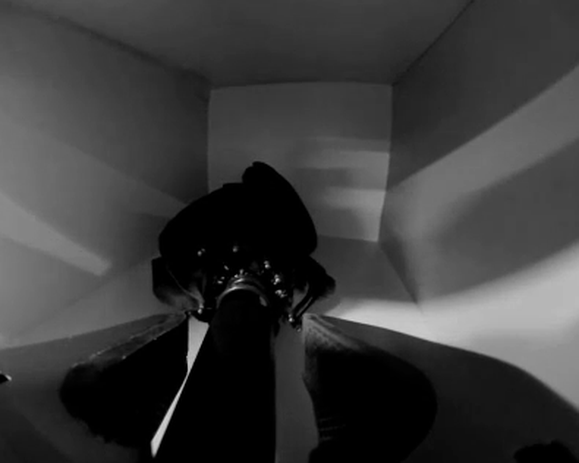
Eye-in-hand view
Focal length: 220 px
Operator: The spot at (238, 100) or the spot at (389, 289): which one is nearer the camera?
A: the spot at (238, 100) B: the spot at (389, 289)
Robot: B
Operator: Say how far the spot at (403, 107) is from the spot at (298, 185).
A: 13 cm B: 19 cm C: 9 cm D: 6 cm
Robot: B
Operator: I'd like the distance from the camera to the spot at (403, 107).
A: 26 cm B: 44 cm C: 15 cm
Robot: A
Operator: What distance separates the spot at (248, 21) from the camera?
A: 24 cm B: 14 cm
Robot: B
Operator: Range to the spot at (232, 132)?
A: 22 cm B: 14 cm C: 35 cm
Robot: C
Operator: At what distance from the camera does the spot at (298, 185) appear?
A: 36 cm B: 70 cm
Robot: A
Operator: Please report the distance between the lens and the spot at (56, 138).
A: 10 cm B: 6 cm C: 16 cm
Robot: A
